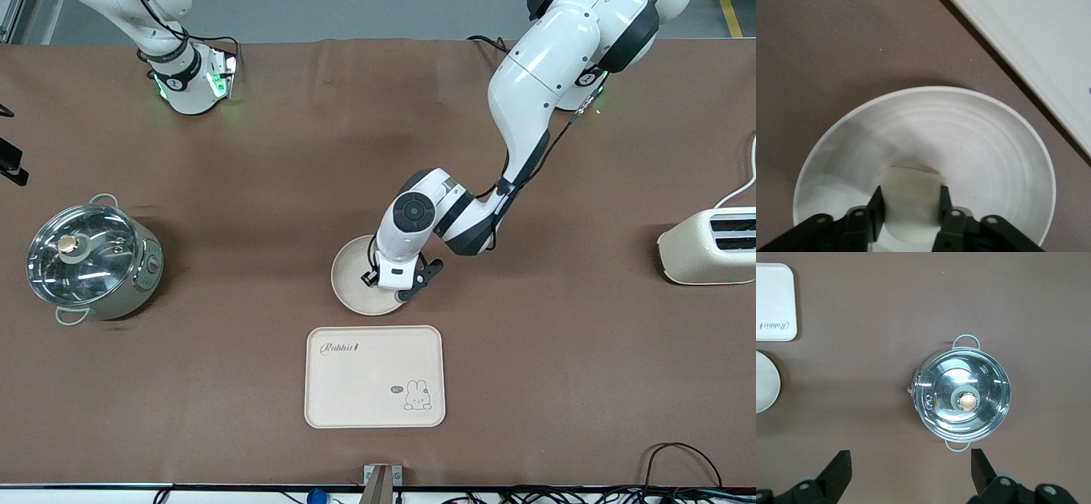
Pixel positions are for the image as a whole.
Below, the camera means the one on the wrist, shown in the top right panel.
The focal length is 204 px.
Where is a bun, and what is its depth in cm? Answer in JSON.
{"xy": [912, 202], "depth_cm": 13.2}
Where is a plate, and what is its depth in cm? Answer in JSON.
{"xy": [992, 147], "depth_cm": 15.8}
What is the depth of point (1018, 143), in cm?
14.9
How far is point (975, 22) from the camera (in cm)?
13.8
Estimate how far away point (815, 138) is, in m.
0.151
